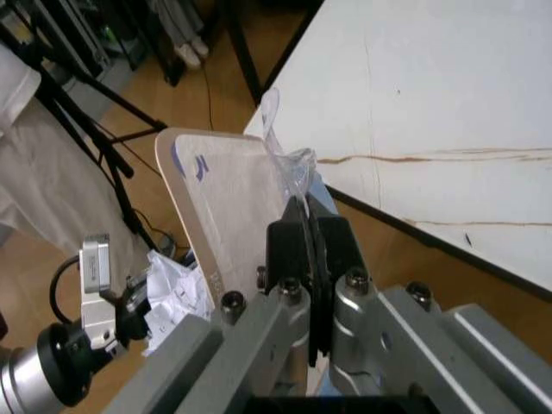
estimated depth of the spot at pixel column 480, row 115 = 38 cm
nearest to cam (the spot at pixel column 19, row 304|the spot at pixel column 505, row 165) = the spot at pixel column 505, row 165
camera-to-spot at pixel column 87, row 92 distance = 251 cm
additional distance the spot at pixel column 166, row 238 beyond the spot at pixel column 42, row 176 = 73 cm
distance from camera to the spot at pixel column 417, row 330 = 7 cm
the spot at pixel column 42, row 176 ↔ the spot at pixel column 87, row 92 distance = 225 cm
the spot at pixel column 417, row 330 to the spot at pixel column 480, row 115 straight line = 41 cm
